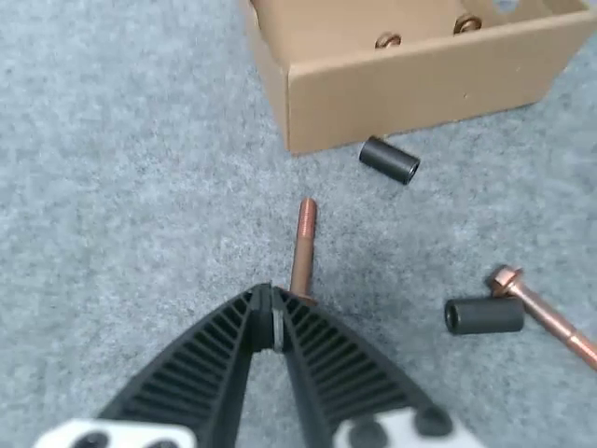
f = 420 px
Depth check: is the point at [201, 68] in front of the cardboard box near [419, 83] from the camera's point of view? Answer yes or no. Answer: No.
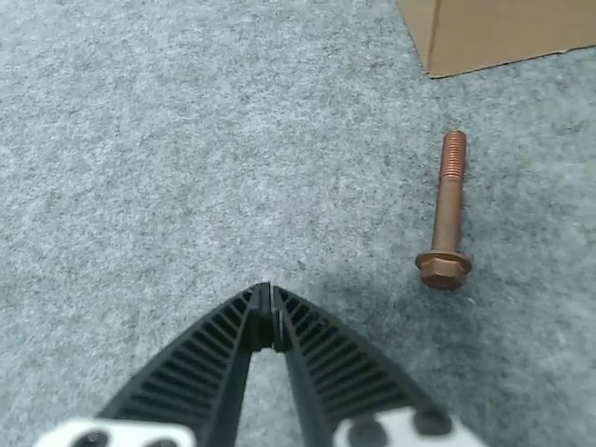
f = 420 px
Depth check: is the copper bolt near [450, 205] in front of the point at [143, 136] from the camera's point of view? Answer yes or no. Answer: Yes.
